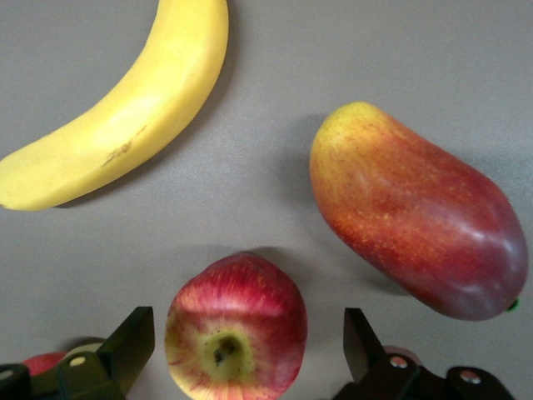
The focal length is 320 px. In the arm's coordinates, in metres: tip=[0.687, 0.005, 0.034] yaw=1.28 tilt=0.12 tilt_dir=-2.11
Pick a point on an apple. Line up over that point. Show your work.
Apple: pixel (236, 328)
Where the gripper would land: (248, 325)
Error right in the image ≈ 0.000 m
Error up in the image ≈ 0.010 m
Image right, in the arm's axes = (cos(yaw), sin(yaw)) = (cos(1.28), sin(1.28)) = (0.287, 0.958)
Image up, in the arm's axes = (-sin(yaw), cos(yaw)) = (-0.958, 0.287)
Move = error right · image right + error up · image up = 0.000 · (0.287, 0.958) + 0.010 · (-0.958, 0.287) = (-0.010, 0.003) m
Target = tip + move = (0.687, 0.005) + (-0.010, 0.003) = (0.677, 0.008) m
Distance to move = √((-0.010)² + 0.003²) = 0.010 m
Lined up to begin with (within 0.02 m)? 0.010 < 0.02, so yes
